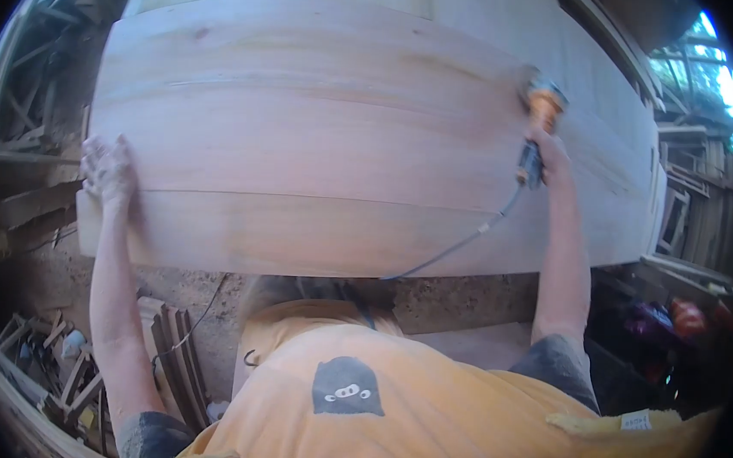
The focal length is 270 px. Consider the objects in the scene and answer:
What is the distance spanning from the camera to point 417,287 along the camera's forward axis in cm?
151.1

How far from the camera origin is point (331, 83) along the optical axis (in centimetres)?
37.6

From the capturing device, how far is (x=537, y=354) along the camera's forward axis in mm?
227

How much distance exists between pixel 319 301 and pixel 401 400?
1.447 ft

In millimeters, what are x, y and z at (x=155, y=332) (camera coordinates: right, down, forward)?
(-979, 487, 872)

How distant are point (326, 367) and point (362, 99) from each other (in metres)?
0.40

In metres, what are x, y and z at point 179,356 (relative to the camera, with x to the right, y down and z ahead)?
(-1.034, 0.709, 1.070)

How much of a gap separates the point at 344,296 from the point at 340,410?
0.49 meters

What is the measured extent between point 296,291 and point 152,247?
37.6 centimetres

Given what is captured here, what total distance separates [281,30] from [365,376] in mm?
513

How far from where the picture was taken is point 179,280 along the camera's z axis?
1.11 metres

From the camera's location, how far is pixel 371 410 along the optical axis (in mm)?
206

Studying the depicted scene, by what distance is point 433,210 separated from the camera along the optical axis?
0.46 m

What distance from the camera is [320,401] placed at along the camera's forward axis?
0.22 metres

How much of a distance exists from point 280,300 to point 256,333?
113mm

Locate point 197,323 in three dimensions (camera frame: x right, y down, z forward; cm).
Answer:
(-91.5, 51.8, 116.2)

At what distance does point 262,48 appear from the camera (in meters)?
0.33

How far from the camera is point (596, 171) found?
541mm
